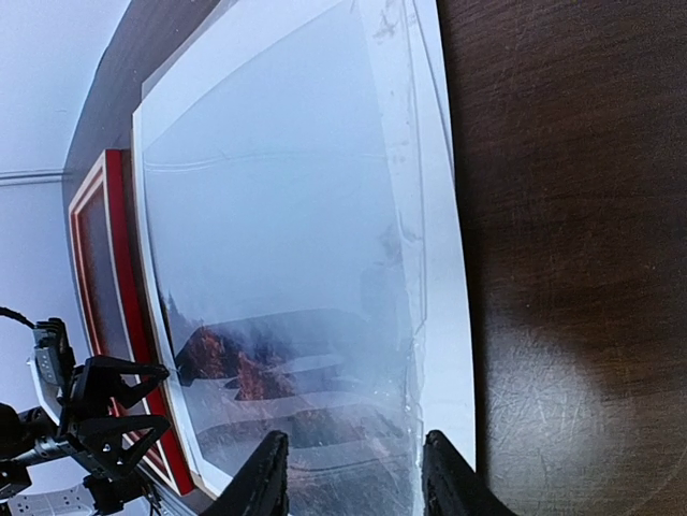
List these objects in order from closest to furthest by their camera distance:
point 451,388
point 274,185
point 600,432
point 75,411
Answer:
point 600,432 → point 451,388 → point 274,185 → point 75,411

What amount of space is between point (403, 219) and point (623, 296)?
0.085 metres

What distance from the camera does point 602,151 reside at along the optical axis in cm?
9.2

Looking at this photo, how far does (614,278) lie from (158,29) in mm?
398

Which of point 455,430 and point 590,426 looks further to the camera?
point 455,430

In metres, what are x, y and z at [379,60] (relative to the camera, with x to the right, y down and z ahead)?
(0.013, -0.080, 0.135)

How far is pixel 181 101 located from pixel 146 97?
0.089 metres

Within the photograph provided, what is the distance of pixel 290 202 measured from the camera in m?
0.177

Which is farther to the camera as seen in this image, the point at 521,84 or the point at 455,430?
the point at 455,430

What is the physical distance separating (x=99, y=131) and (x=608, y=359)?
0.594 m

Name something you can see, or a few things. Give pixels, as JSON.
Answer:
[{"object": "clear glossy sheet", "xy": [279, 215]}]

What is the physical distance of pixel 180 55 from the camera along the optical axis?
242 mm

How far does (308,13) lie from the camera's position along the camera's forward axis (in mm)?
155

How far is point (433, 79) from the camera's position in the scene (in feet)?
0.402

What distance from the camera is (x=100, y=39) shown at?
15.93 inches

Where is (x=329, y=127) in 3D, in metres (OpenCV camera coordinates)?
(-0.009, -0.057, 0.156)

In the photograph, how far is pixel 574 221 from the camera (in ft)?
0.331

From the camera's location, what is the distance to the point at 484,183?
0.391 feet
